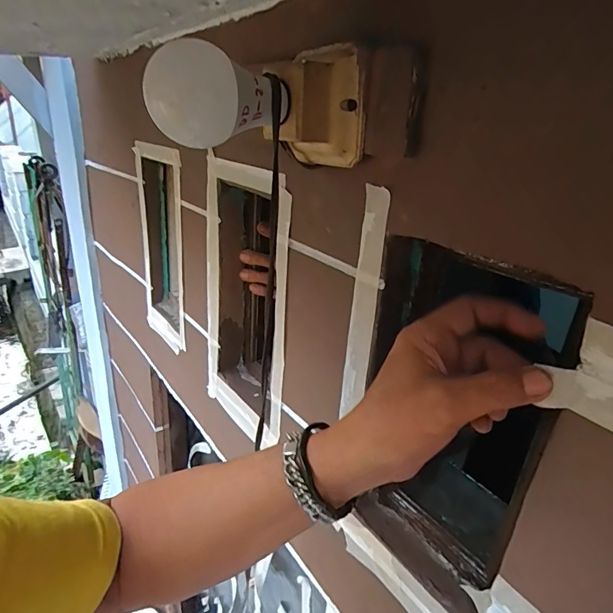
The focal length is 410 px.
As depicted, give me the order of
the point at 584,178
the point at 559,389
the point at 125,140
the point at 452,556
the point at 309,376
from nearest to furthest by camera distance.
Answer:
1. the point at 559,389
2. the point at 584,178
3. the point at 452,556
4. the point at 309,376
5. the point at 125,140

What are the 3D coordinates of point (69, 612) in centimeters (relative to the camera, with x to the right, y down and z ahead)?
(-15.2, 19.6, 26.5)

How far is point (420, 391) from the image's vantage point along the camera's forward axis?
0.797 ft

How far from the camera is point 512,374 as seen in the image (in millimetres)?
239

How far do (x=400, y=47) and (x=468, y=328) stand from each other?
0.620 feet

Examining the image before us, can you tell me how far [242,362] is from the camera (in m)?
0.67

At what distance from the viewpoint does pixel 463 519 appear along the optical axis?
412 millimetres

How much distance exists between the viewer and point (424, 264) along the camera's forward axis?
355mm

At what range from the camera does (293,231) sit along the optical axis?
41.8 centimetres

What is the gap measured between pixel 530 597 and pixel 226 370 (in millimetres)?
478

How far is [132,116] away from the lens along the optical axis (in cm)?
96.9

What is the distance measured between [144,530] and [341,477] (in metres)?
0.16

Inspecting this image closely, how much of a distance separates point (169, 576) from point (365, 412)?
0.19 m

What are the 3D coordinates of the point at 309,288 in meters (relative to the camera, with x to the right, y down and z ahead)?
(0.004, -0.020, 0.446)

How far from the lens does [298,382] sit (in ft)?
1.61

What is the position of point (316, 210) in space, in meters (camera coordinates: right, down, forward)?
(0.009, -0.088, 0.382)

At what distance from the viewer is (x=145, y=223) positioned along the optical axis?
2.706ft

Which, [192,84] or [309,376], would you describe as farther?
[309,376]

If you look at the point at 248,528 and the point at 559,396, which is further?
the point at 248,528

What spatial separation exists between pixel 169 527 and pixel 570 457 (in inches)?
10.56

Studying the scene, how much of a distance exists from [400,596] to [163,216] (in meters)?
0.72

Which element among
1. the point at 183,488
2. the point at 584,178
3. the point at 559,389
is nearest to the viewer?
the point at 559,389

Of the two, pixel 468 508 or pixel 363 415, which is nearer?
pixel 363 415
